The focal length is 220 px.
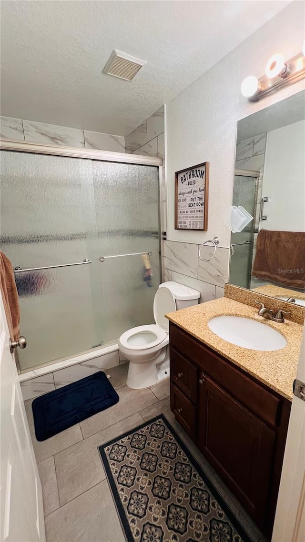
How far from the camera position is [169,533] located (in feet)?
3.29

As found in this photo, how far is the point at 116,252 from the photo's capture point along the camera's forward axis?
216 centimetres

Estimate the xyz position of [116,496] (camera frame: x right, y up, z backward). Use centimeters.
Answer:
(-19, -117, -114)

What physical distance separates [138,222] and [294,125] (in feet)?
4.70

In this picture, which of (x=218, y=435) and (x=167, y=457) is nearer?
(x=218, y=435)

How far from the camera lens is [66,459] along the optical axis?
4.43 feet

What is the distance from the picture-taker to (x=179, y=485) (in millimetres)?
1173

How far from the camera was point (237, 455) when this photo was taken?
0.97 metres

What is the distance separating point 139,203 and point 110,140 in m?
1.02

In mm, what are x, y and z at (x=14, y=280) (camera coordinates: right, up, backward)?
(-719, -51, -1145)

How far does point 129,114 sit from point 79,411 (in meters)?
2.61

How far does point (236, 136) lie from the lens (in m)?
1.35

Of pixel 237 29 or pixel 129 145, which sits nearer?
pixel 237 29

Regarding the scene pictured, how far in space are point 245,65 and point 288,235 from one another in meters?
0.99

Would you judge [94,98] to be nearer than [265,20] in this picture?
No

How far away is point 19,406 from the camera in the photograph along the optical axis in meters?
0.93

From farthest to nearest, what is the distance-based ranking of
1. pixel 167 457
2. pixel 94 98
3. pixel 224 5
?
pixel 94 98
pixel 167 457
pixel 224 5

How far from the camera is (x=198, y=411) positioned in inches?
47.2

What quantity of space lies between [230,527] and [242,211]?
1.61 metres

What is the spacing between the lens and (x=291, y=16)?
1.03m

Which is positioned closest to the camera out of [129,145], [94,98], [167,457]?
[167,457]

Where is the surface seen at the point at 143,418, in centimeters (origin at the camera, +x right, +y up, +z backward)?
(-6, -106, -158)

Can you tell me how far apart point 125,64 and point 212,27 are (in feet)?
1.82
